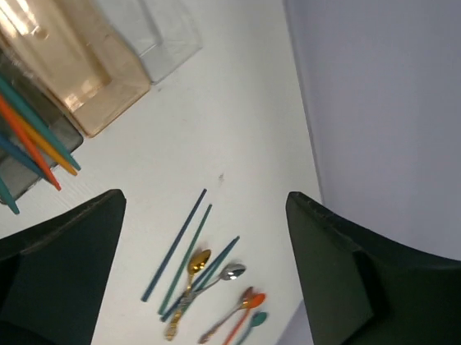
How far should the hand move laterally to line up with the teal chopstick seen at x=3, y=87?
15.7 centimetres left

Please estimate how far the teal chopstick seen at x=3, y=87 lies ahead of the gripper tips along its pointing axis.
11.2 centimetres

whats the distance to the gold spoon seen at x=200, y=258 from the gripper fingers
39.1 centimetres

